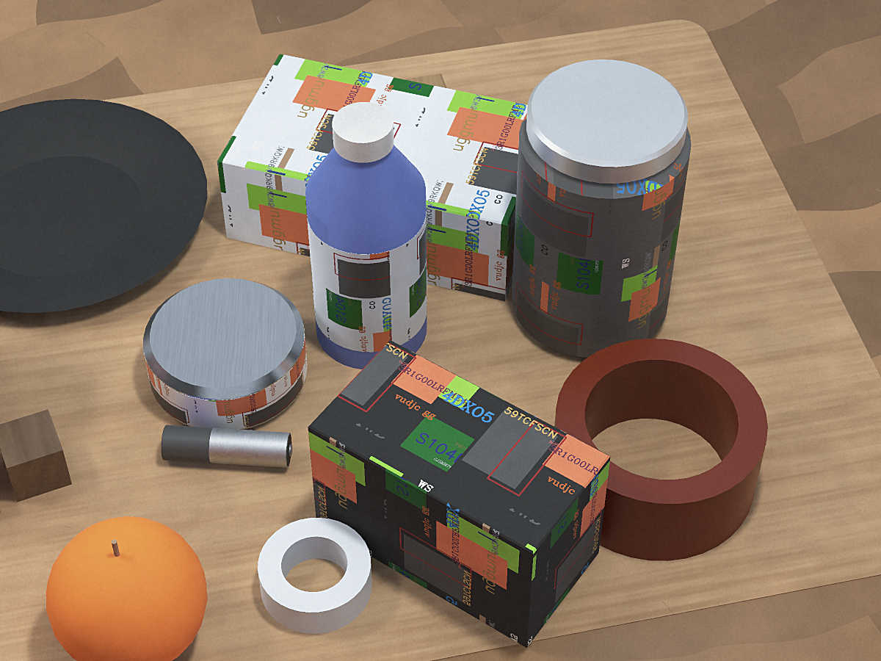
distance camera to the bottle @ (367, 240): 87 centimeters
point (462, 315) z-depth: 97 centimeters
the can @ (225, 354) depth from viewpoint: 91 centimeters
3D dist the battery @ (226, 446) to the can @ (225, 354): 5 centimeters
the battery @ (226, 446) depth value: 89 centimeters
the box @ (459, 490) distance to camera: 79 centimeters
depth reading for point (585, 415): 88 centimeters
